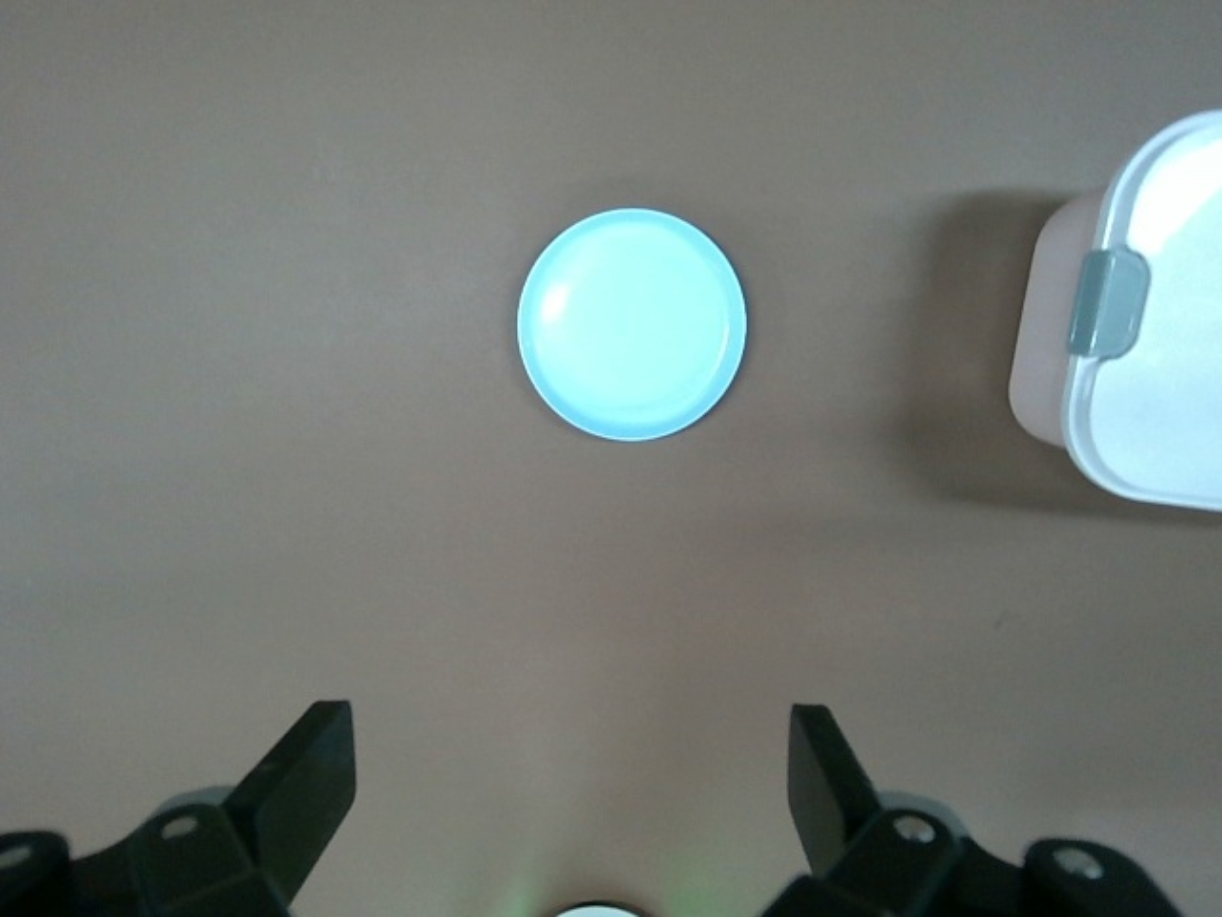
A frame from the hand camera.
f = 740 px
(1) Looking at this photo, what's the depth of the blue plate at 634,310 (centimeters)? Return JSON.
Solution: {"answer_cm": 61}
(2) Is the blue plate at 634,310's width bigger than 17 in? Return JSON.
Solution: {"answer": false}
